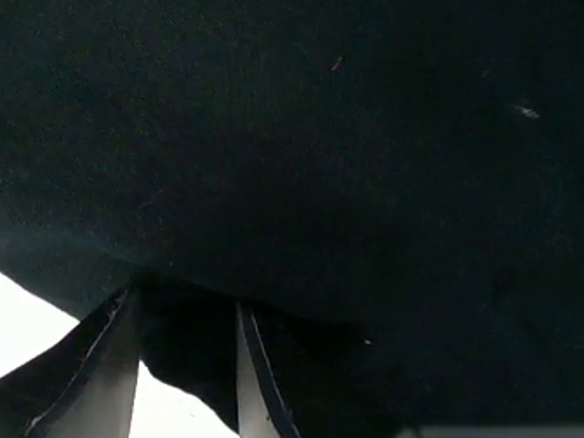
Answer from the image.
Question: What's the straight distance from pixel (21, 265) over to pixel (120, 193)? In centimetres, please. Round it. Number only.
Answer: 4

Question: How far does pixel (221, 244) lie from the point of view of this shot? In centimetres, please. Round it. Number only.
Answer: 14

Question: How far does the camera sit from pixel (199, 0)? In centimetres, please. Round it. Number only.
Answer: 13

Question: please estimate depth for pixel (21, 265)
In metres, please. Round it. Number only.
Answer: 0.16

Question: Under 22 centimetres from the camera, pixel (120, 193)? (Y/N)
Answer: Y.

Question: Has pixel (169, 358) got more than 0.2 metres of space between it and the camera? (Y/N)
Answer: N.

